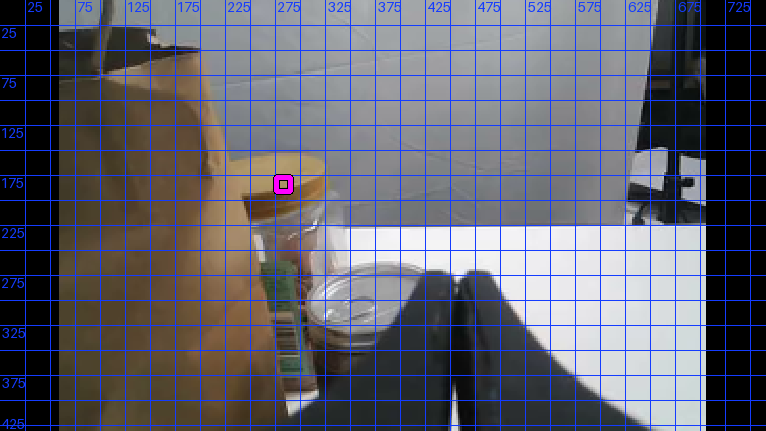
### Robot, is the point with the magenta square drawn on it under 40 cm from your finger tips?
Yes.

